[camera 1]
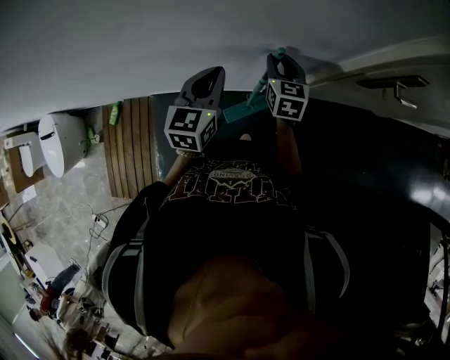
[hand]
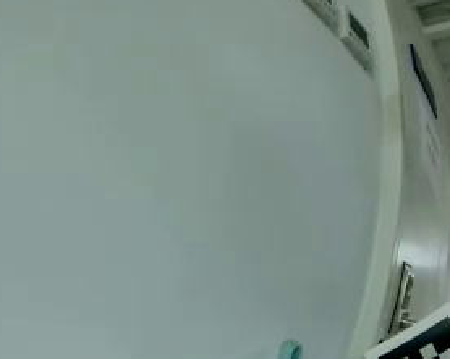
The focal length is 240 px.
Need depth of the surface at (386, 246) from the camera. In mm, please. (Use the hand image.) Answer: 352 mm.
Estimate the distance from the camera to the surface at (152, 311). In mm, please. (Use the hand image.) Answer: Approximately 146 mm.
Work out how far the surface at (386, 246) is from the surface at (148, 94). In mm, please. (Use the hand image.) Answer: Somewhere around 397 mm.
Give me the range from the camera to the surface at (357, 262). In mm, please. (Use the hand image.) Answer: Close to 324 mm.
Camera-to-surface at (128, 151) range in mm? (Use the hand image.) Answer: Looks like 158 mm.
